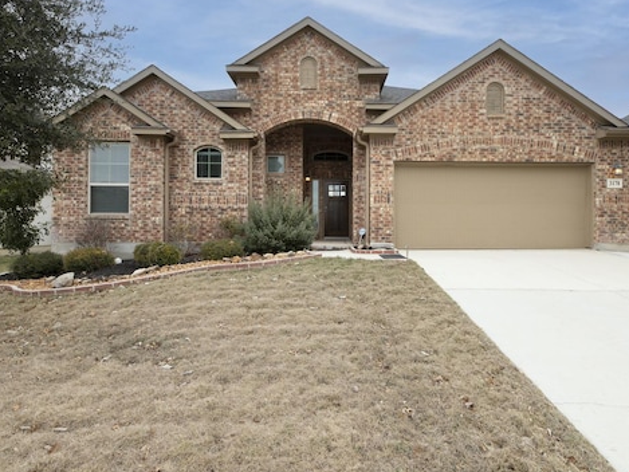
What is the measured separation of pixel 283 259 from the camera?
31.7 feet

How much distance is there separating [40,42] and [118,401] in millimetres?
4634

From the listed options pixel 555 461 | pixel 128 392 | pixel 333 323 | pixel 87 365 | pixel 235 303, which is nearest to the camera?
pixel 555 461

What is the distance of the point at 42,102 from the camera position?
20.1 ft

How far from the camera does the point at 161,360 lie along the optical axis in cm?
463

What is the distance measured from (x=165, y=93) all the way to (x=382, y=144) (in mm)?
6694

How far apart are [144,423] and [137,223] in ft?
33.4

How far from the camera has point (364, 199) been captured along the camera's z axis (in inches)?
539

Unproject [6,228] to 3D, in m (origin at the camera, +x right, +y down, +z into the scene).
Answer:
(-6.98, -0.18, 10.47)

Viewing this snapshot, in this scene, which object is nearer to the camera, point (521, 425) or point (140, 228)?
point (521, 425)

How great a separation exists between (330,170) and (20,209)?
31.4 feet

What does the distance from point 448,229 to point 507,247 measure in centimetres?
184

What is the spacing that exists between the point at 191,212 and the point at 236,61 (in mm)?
5114

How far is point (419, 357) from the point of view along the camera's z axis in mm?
4321

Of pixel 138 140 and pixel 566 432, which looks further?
pixel 138 140

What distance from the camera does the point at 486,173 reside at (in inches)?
492

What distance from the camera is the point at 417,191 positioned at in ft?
41.4

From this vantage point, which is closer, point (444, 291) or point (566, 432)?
point (566, 432)

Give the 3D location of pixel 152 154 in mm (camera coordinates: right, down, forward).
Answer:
(-4524, -2293, 12549)

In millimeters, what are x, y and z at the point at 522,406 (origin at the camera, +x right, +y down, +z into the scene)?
(1616, 1325, 3263)

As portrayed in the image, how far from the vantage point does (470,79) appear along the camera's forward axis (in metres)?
12.3

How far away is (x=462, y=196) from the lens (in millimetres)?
12572

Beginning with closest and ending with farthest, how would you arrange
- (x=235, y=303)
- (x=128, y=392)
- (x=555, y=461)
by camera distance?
(x=555, y=461)
(x=128, y=392)
(x=235, y=303)
